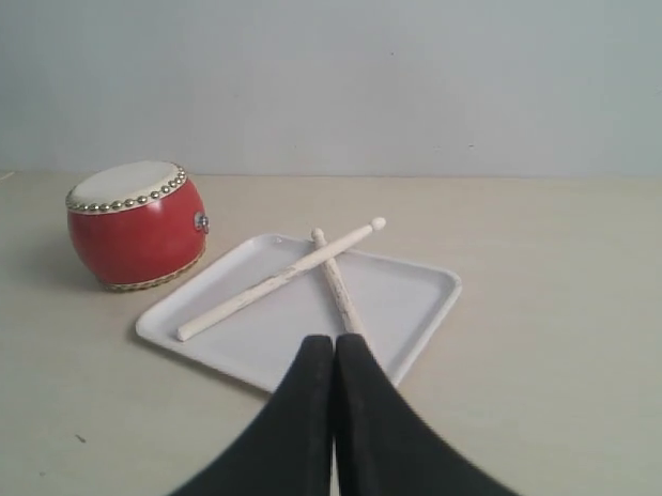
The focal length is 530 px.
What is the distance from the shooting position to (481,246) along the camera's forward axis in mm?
547

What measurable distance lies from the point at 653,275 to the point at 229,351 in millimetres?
377

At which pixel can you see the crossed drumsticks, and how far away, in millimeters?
[272,281], 512 millimeters

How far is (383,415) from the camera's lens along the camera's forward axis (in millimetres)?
83

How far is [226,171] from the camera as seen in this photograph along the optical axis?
0.84m

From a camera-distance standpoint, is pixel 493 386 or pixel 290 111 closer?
pixel 493 386

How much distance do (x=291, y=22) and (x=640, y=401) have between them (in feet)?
1.84

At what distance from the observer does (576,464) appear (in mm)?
324

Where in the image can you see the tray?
[417, 301]

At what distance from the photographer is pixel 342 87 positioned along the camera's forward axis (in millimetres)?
690

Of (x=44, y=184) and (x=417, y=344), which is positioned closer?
(x=417, y=344)

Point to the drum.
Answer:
[134,231]

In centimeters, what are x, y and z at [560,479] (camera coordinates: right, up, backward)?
(13.4, -13.5, -31.7)

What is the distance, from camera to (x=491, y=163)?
0.67 meters

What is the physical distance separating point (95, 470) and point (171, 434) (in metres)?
0.05

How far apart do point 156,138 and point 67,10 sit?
0.733 feet

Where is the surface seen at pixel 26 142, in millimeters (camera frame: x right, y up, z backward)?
(-570, 198, -986)

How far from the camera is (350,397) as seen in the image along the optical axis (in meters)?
0.09

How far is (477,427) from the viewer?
0.36m

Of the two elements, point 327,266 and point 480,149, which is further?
point 480,149
